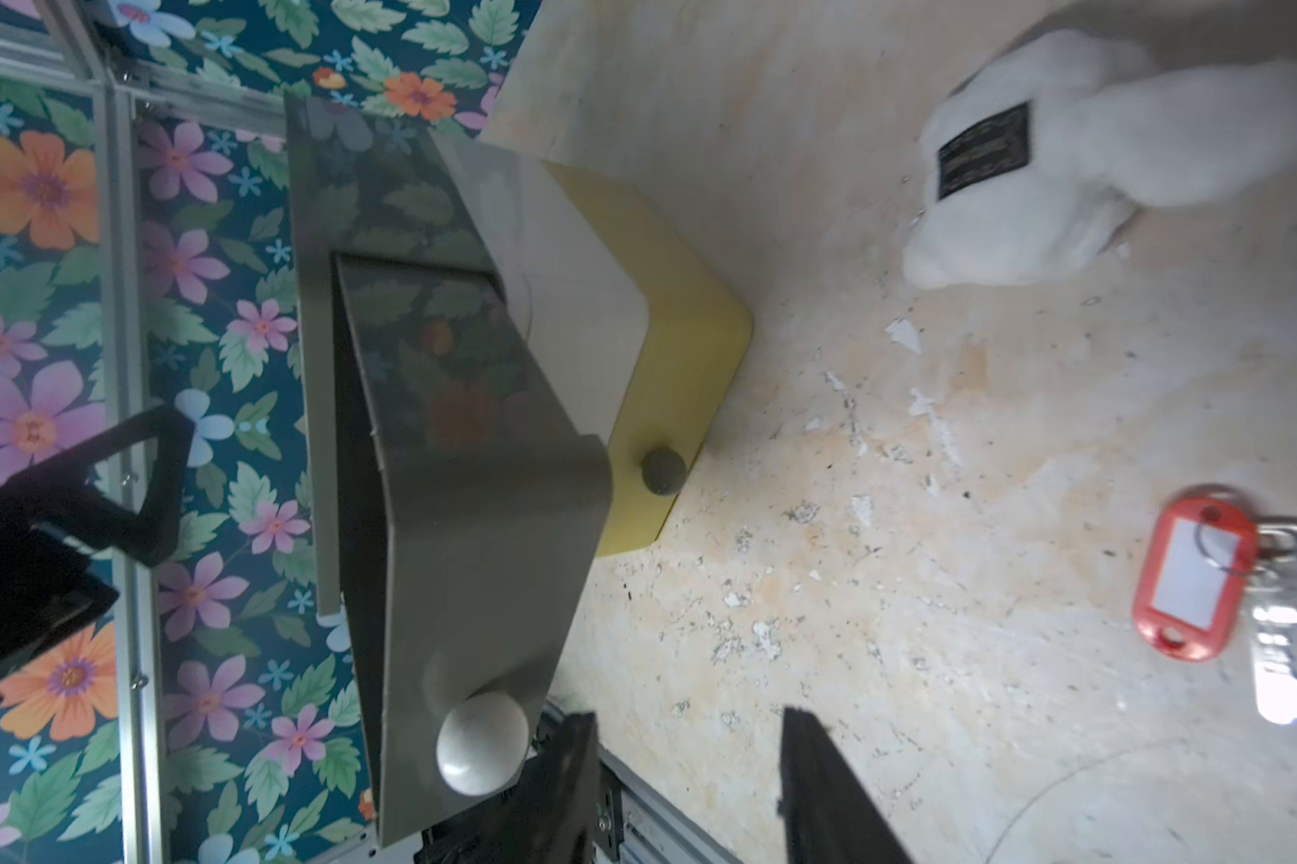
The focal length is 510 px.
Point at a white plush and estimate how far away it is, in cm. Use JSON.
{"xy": [1138, 135], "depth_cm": 13.4}
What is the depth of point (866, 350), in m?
0.244
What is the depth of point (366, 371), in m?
0.146
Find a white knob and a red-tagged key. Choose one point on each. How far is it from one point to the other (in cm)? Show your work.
White knob: pixel (484, 729), depth ≈ 16.6 cm
Red-tagged key: pixel (1204, 541), depth ≈ 15.3 cm
Gap across the image ≈ 22.7 cm
Depth gap = 16.6 - 15.3 = 1.3 cm
Distance = √(gap across the image² + depth gap²) = √(22.7² + 1.3²) = 22.7 cm
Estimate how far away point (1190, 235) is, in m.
0.154
